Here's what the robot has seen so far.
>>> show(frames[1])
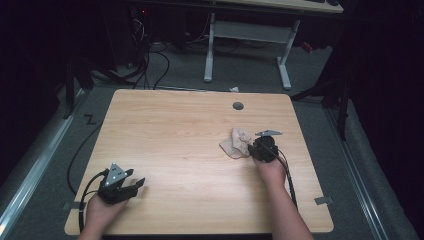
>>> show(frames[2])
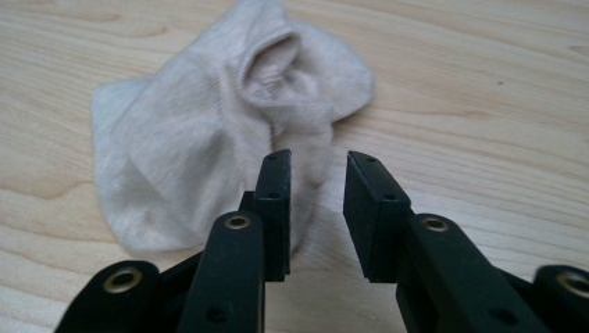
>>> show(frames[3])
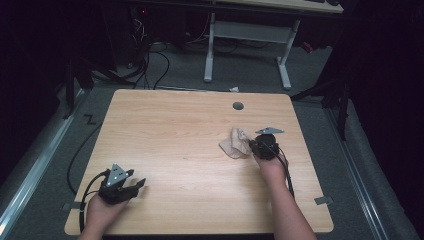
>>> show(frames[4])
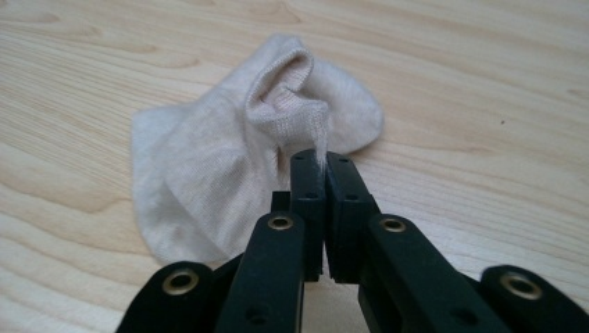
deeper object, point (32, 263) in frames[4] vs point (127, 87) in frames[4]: Point (127, 87) in frames[4]
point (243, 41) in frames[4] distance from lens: 0.202 m
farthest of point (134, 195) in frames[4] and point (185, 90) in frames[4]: Point (185, 90) in frames[4]
